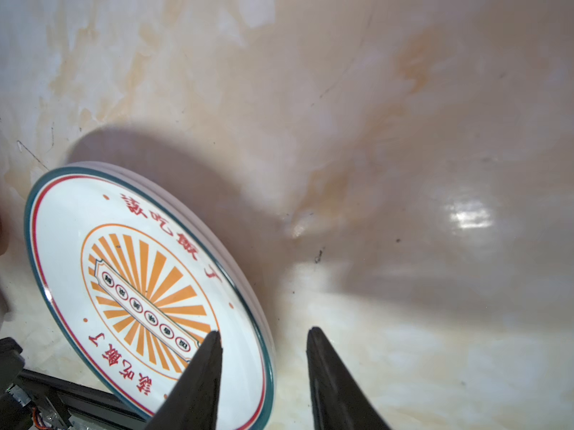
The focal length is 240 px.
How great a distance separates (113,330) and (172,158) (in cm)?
13.9

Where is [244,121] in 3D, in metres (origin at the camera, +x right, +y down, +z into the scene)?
(-0.018, -0.036, 0.096)

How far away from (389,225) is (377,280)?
0.94 inches

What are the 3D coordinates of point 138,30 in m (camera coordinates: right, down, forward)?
(-0.064, -0.074, 0.095)

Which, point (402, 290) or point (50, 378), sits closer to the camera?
point (402, 290)

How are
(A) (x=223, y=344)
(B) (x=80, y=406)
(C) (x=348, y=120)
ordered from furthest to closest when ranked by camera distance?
(B) (x=80, y=406) → (A) (x=223, y=344) → (C) (x=348, y=120)

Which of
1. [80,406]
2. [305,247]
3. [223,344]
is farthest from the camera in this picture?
[80,406]

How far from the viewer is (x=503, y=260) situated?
8.8cm

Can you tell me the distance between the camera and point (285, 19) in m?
0.079

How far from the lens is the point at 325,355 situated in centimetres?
8.0

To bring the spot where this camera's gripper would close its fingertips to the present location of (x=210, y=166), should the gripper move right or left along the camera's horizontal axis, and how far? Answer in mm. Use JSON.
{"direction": "left", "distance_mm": 26}

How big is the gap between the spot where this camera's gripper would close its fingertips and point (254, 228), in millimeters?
45

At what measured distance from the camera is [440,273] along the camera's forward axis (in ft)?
0.315

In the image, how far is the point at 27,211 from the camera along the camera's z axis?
131 millimetres

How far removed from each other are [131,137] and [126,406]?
0.273 m

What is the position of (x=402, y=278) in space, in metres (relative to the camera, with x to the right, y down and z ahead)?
(0.045, 0.023, 0.101)

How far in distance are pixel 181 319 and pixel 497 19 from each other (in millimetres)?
175

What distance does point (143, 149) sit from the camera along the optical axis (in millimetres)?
117

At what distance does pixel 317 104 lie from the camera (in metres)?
0.086

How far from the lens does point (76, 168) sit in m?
0.106

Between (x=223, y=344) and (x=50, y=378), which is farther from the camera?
(x=50, y=378)

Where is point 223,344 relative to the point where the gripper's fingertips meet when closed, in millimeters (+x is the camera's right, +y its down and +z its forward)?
(-25, 19, 36)

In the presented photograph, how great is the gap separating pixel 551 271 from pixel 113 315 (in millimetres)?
226

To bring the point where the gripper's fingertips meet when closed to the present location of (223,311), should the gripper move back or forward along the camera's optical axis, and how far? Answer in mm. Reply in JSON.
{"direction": "forward", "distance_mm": 27}

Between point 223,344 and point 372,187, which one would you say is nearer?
point 372,187

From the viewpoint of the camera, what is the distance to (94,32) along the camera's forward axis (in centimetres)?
10.1

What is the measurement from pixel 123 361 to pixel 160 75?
0.629 feet
